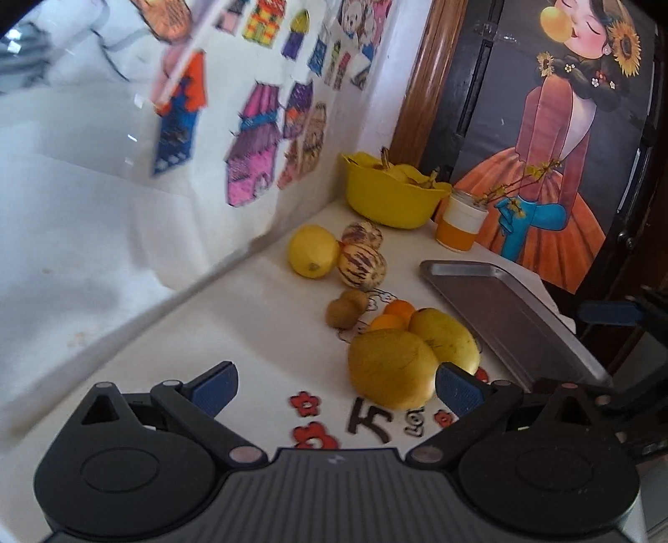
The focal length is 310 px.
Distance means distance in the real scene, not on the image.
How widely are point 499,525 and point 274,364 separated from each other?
19.6cm

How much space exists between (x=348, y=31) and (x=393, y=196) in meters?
0.274

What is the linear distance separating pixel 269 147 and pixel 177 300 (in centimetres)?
16.2

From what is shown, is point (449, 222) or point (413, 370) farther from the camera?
point (449, 222)

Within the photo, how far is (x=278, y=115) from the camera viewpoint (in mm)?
252

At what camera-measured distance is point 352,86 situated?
1.426 ft

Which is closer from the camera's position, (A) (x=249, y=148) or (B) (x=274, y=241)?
(A) (x=249, y=148)

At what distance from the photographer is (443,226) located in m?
0.548

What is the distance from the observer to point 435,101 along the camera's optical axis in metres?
0.555

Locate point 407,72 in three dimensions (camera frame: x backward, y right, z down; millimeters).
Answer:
(-537, 154, -467)

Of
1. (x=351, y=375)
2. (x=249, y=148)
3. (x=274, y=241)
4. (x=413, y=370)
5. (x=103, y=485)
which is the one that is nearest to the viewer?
(x=103, y=485)

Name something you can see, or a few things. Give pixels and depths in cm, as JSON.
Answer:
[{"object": "metal tray", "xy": [509, 318], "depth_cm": 38.4}, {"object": "yellow bowl", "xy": [388, 199], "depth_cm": 49.2}, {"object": "orange-and-white cup", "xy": [461, 224], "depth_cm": 52.2}, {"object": "lemon", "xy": [313, 256], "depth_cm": 31.0}]

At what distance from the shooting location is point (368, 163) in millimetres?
602

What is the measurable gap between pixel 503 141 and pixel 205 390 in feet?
3.066

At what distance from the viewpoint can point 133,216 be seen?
150mm

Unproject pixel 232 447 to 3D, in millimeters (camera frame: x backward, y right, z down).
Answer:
(-61, -23, 36)

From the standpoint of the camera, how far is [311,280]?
32.9 centimetres

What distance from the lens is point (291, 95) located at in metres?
0.252
